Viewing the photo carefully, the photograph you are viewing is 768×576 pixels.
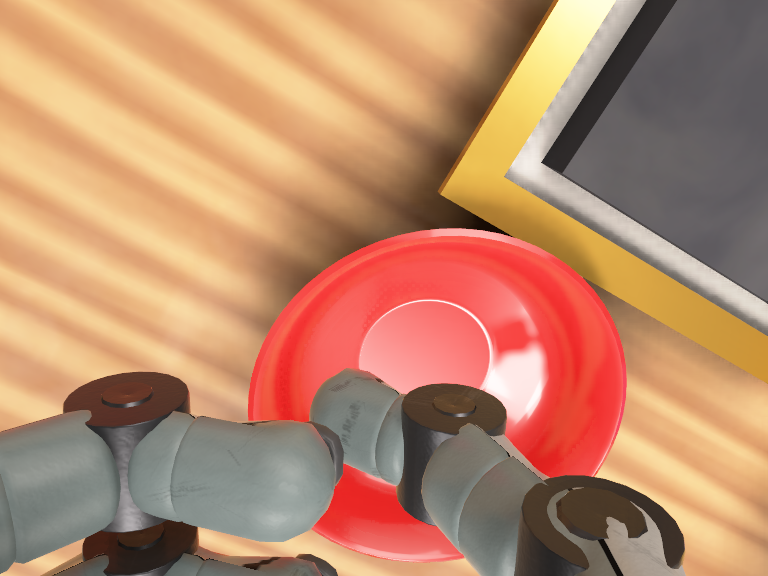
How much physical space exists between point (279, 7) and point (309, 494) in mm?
177

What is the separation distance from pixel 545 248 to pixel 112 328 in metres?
0.16

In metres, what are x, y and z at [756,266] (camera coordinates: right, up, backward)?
(0.122, 0.007, -0.205)

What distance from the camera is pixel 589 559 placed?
0.07 meters

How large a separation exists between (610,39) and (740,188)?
0.06 metres

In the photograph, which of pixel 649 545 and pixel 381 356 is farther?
pixel 381 356

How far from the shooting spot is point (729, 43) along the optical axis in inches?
7.05

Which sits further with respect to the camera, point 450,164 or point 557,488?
point 450,164

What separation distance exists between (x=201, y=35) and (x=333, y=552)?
223mm

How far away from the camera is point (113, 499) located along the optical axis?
7.9 cm

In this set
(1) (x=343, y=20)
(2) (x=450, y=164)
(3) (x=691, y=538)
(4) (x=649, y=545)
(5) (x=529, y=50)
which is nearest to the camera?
(4) (x=649, y=545)

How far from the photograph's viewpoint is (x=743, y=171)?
0.632 ft

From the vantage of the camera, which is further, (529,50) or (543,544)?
(529,50)

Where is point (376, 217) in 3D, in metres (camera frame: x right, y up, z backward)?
(-0.003, 0.026, -0.234)

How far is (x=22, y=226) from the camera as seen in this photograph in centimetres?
22.4

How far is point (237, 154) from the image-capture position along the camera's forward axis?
0.22 metres

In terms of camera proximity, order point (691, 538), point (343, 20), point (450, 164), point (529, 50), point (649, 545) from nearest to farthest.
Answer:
point (649, 545)
point (529, 50)
point (343, 20)
point (450, 164)
point (691, 538)

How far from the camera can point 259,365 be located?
0.20 metres

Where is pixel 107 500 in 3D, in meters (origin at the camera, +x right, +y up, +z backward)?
(-0.034, -0.026, -0.078)

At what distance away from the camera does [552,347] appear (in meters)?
0.24

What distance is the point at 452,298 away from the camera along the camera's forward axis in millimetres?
239

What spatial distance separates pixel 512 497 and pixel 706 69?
152 millimetres

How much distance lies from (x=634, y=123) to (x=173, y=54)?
149 millimetres
